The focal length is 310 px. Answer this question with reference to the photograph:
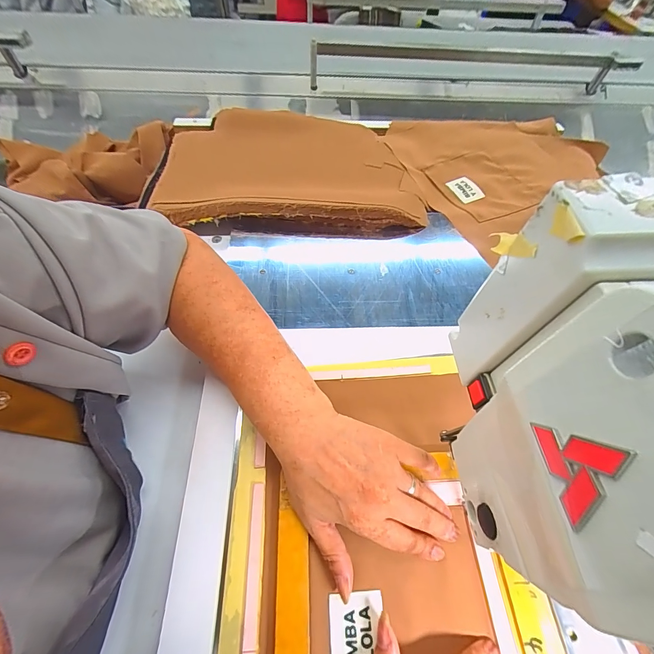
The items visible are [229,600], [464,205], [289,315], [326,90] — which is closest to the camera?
[229,600]

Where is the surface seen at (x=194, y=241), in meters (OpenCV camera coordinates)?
(-0.131, -0.084, 0.310)

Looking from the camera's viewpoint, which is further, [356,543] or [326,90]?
[326,90]

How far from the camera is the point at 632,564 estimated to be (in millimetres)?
96

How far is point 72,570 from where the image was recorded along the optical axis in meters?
0.225

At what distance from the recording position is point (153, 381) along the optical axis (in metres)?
0.356

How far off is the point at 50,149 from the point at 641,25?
2.291 meters

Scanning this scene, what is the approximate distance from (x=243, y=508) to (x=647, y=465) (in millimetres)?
276

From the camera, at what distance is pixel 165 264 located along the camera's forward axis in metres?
0.269

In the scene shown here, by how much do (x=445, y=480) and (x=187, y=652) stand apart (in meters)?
0.246

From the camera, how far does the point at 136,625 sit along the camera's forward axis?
24.9cm

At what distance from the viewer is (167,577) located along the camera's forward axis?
0.265m

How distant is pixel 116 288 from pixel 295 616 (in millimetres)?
278

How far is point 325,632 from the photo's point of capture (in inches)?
9.30

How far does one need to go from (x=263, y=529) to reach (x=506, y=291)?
0.264 metres

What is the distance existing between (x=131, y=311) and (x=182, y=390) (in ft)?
0.428

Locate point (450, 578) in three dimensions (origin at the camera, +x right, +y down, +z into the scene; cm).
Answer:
(10.0, 20.3, 25.5)

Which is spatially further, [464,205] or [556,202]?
[464,205]

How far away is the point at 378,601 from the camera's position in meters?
0.246

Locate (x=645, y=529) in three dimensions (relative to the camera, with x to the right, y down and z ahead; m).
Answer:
(0.094, 0.059, 0.093)

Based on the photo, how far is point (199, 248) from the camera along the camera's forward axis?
0.309m

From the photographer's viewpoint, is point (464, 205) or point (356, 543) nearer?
point (356, 543)

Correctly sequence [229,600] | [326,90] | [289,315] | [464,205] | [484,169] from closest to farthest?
[229,600], [289,315], [464,205], [484,169], [326,90]
